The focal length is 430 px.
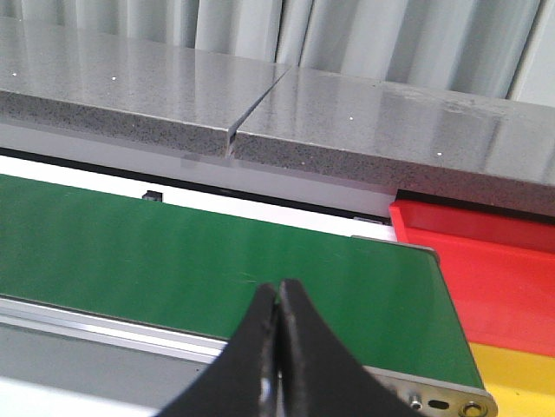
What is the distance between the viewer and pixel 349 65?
1.154 meters

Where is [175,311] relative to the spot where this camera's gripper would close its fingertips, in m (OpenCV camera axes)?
(-0.066, 0.040, 0.156)

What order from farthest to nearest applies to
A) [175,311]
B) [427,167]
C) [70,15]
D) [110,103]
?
[70,15]
[110,103]
[427,167]
[175,311]

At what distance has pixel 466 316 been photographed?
1.358 ft

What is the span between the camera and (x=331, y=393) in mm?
65

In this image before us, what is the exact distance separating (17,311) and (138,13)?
1085 mm

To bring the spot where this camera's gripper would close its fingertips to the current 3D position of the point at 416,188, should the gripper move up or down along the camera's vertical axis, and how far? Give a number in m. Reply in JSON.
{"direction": "up", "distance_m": 0.045}

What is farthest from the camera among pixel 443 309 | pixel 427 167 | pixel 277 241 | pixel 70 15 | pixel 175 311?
pixel 70 15

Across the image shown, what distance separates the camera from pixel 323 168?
0.536 m

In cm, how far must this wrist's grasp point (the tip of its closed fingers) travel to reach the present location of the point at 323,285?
20.6

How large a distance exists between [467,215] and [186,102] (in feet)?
1.356

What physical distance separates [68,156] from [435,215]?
0.500 metres

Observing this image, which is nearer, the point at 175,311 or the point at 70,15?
the point at 175,311

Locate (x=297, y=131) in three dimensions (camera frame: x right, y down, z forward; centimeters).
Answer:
(3.1, -8.9, 56.7)

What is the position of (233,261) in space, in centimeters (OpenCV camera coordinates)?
(-3.2, 4.8, 32.9)

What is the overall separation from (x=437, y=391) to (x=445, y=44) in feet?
3.328

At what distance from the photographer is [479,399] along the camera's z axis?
0.805 ft

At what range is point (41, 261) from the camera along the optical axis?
0.299 meters

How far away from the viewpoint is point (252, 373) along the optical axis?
0.072 meters

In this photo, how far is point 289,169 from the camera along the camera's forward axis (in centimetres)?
55.2

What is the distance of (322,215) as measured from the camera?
569 millimetres

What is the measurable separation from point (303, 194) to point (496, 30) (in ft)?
2.592

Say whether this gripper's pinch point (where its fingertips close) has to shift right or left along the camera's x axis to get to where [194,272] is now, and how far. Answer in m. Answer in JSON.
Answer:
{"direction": "left", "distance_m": 0.061}

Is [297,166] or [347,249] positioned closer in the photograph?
[347,249]

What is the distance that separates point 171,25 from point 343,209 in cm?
83.6

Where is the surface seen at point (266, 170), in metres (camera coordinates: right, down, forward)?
(-0.011, -0.036, 0.560)

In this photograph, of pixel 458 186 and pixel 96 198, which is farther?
pixel 458 186
